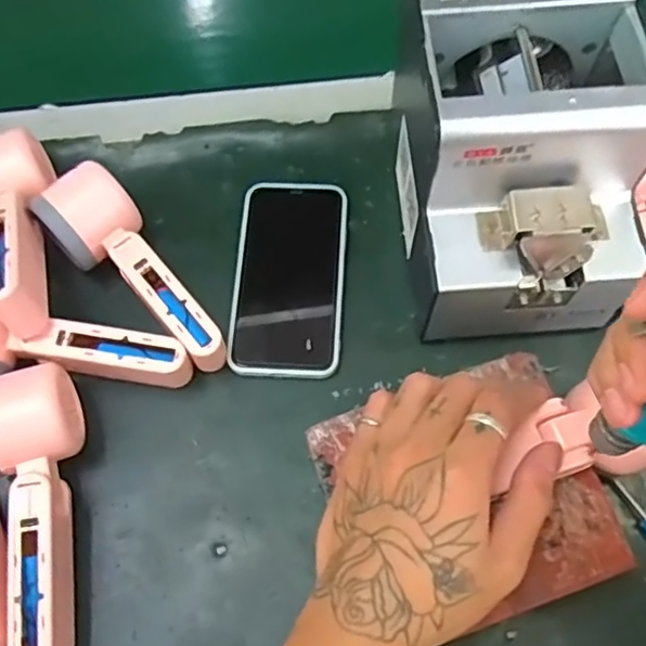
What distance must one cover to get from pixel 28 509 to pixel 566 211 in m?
0.339

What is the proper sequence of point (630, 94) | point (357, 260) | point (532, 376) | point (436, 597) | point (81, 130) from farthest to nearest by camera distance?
1. point (81, 130)
2. point (357, 260)
3. point (532, 376)
4. point (630, 94)
5. point (436, 597)

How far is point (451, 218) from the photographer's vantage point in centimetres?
38.4

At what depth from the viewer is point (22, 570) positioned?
0.352 m

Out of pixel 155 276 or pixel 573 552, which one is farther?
pixel 155 276

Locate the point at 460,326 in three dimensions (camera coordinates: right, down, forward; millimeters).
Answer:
(89, 2, 425)

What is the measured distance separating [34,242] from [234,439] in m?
0.182

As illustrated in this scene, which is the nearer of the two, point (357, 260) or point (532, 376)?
point (532, 376)

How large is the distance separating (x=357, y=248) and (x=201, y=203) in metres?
0.123

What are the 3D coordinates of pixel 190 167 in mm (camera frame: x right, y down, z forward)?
(-100, -118, 493)

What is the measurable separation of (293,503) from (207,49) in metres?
0.731

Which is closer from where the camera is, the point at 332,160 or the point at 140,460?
the point at 140,460

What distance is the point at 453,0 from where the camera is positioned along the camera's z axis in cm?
36.2

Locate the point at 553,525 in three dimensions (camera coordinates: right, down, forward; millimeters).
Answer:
(125, 110, 354)

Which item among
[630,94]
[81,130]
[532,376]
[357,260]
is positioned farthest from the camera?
[81,130]

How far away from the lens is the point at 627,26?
0.365 meters

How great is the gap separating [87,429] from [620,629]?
1.126 feet

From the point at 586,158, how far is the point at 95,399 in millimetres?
346

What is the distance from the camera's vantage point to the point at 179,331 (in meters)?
0.407

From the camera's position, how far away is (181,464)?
1.365 ft

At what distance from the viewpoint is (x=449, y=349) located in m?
0.439

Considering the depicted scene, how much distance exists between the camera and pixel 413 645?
297 millimetres

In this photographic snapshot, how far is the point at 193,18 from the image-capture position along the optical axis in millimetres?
900
